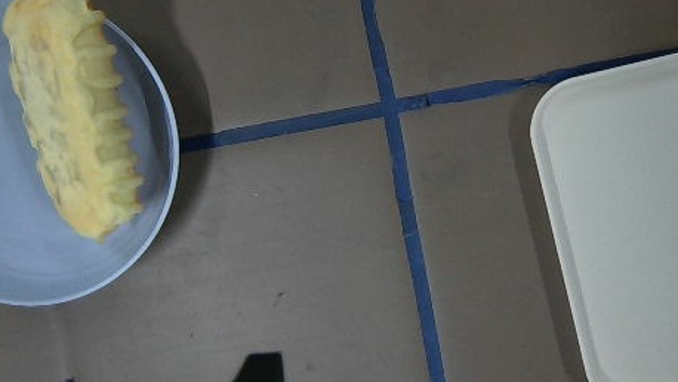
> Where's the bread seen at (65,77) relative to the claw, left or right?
My answer: left.
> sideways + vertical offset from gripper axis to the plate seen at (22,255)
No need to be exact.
Go 29 cm to the left and 7 cm down.
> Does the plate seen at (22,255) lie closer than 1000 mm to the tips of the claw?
yes
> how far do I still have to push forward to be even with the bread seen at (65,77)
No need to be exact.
Roughly 24 cm.
